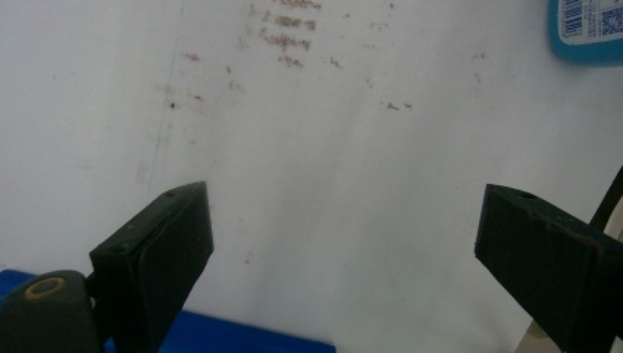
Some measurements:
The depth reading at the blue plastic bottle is 16.3 cm.
